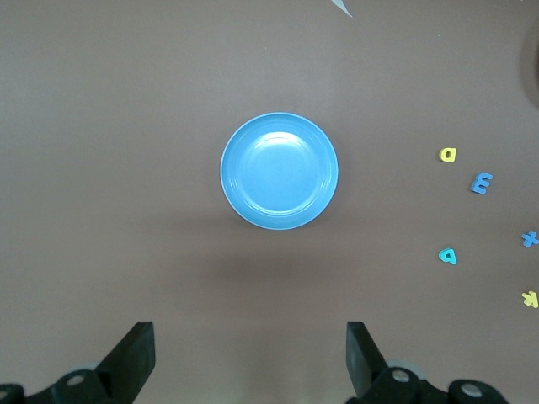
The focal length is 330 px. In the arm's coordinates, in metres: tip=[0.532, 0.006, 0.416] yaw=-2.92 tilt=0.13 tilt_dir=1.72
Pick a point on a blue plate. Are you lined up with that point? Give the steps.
Blue plate: at (280, 167)
Going straight down, the gripper lands at: (268, 190)
Offset right in the image: about 0.021 m
Offset up in the image: about 0.038 m
Image right, in the arm's axes = (cos(yaw), sin(yaw)) = (cos(-2.92), sin(-2.92)) = (-0.976, -0.220)
Image up, in the arm's axes = (-sin(yaw), cos(yaw)) = (0.220, -0.976)
Move = offset right * image right + offset up * image up = 0.021 * (-0.976, -0.220) + 0.038 * (0.220, -0.976) = (-0.012, -0.042) m
Goal = tip + move = (0.532, 0.006) + (-0.012, -0.042) = (0.520, -0.036) m
Length of the move = sqrt((-0.012)^2 + (-0.042)^2) = 0.044 m
Lined up (within 0.02 m)? 0.044 >= 0.02, so no
